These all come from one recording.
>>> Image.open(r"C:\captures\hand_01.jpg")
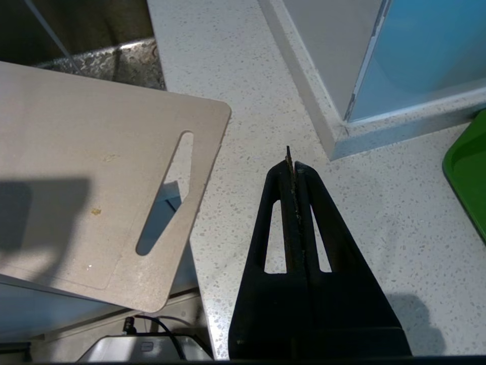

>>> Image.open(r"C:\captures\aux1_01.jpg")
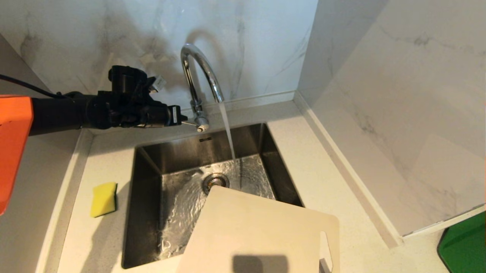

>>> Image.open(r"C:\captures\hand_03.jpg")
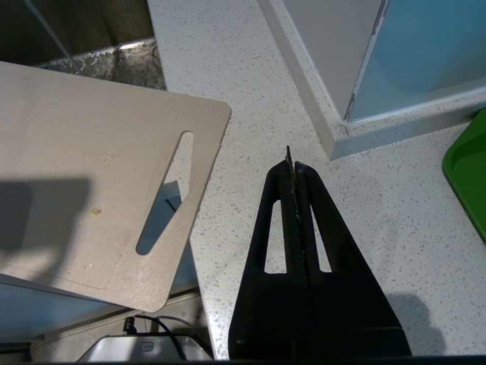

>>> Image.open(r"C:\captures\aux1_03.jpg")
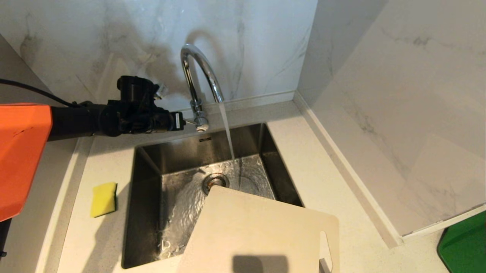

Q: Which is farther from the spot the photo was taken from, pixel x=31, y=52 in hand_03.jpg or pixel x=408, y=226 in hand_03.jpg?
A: Pixel x=31, y=52 in hand_03.jpg is further away.
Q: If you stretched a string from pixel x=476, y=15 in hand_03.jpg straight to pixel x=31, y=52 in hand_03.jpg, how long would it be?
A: About 81.5 cm apart.
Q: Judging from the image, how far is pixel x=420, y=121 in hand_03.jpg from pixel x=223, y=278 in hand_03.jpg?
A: approx 27.1 cm
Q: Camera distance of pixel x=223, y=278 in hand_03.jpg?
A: I'd estimate 32.2 cm.
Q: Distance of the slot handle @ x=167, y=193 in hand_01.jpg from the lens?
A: The camera is 37.0 cm from the slot handle @ x=167, y=193 in hand_01.jpg.
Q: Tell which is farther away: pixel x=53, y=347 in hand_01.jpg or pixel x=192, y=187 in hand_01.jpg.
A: The more distant is pixel x=53, y=347 in hand_01.jpg.
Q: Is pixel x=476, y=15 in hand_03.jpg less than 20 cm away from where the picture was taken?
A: Nope.
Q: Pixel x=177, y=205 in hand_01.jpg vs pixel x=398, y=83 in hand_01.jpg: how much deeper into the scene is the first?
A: That's about 7.0 cm.
